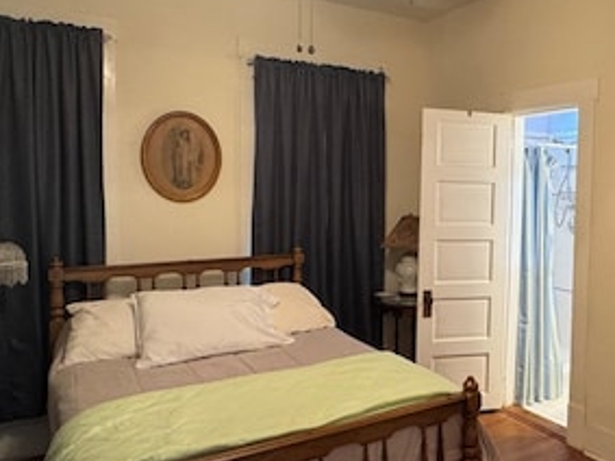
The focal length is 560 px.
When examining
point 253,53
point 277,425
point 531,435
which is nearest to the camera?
point 277,425

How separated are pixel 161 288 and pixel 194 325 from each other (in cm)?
78

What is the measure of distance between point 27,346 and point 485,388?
2.66 m

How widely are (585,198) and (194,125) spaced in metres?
2.44

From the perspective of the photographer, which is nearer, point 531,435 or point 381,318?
point 531,435

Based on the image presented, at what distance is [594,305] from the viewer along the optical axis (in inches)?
112

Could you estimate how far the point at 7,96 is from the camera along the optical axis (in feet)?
11.2

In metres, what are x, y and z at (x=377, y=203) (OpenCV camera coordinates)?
(0.55, -0.20, 4.10)

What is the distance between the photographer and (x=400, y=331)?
4.14 metres

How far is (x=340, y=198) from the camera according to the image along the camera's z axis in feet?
13.2

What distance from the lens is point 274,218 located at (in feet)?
12.8

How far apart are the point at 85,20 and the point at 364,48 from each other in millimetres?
1733

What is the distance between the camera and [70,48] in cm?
347

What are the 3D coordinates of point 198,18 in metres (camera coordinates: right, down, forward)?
(-0.61, -1.34, 3.75)

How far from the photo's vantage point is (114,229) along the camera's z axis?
3691mm

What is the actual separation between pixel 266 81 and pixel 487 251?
184 cm

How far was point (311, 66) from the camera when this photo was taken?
153 inches

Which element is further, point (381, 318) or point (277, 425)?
point (381, 318)

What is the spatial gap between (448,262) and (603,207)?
1.06 m

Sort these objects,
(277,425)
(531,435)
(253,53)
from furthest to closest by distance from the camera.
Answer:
1. (253,53)
2. (531,435)
3. (277,425)

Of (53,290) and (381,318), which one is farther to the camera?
(381,318)

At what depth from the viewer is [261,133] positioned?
383 cm

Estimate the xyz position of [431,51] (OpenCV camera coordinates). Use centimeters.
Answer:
(101, -142, 427)
